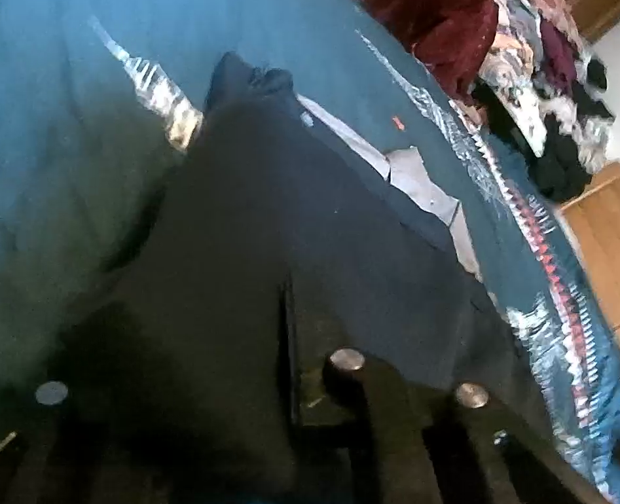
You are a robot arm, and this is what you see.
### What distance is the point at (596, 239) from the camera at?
Roughly 50.9 in from the viewpoint.

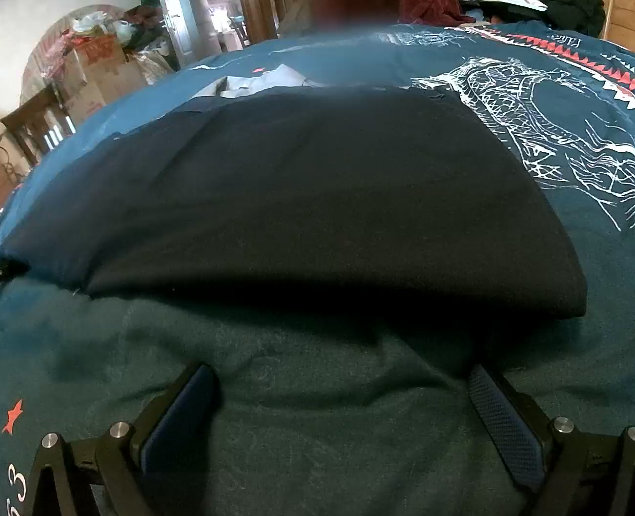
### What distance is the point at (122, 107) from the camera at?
Roughly 21.4 in from the viewpoint.

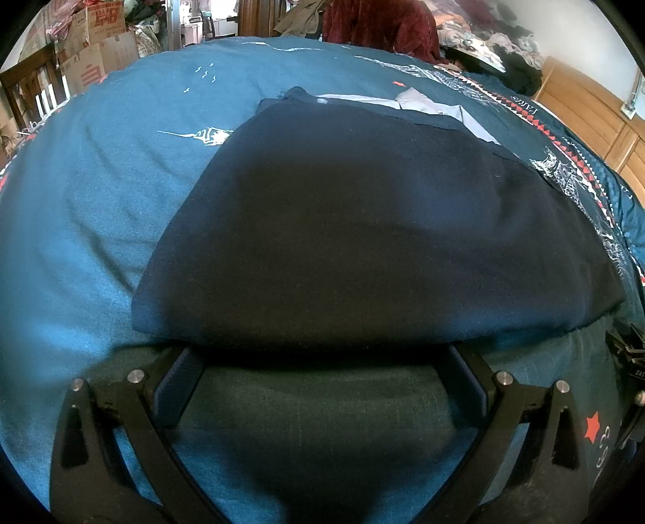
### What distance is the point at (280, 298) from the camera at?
Roughly 3.3 in from the viewpoint.

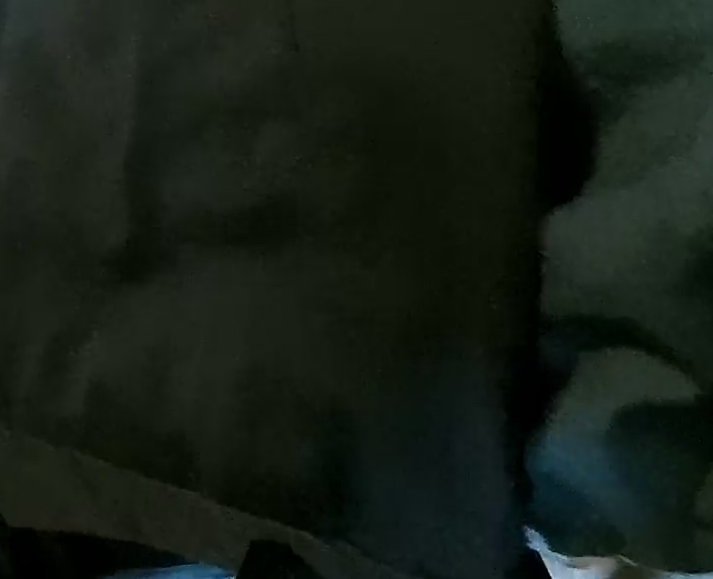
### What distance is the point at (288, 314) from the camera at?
Roughly 4.6 in from the viewpoint.

